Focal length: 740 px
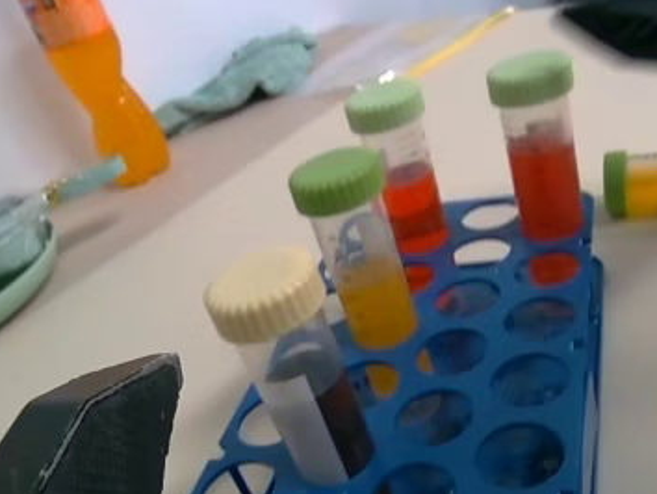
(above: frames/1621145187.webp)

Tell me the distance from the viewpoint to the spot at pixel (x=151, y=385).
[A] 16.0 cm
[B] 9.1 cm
B
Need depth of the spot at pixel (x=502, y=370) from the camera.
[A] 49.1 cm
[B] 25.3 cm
B
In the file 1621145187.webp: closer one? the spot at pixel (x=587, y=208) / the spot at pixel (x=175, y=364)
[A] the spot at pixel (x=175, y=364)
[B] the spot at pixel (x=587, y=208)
A
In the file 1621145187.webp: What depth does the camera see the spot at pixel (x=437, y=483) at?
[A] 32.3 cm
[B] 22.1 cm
B
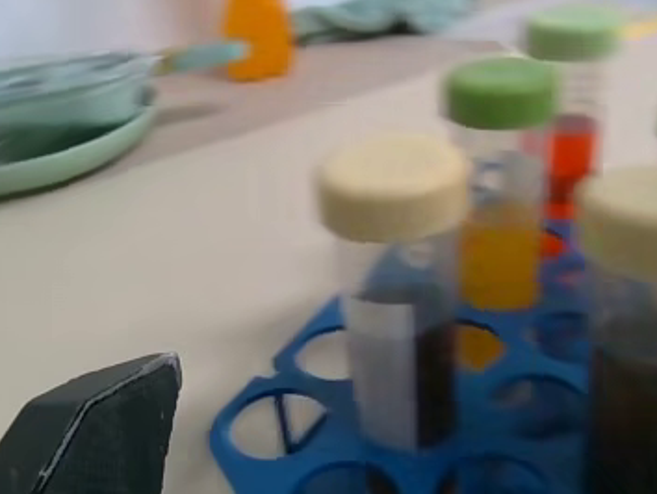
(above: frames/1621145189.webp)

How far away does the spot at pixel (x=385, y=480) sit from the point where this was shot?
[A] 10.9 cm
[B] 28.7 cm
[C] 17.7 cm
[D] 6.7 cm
C
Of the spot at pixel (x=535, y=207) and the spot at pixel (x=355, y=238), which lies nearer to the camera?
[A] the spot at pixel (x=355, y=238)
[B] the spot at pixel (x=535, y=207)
A
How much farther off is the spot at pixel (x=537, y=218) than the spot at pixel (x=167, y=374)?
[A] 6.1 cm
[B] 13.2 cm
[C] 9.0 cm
B
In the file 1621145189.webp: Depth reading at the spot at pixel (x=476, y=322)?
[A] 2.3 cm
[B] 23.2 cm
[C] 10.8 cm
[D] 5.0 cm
B
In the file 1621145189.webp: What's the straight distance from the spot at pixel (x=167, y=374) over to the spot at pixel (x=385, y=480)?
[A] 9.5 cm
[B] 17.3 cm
A
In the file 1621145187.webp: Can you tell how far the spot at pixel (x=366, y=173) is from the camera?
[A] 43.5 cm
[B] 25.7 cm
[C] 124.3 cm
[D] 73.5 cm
B
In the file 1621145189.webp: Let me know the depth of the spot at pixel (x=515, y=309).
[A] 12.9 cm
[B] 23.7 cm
B
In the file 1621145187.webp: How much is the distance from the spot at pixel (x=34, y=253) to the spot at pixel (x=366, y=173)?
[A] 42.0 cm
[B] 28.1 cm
A
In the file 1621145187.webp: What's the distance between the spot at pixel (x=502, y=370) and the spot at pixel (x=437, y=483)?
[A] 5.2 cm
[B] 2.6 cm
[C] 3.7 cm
A
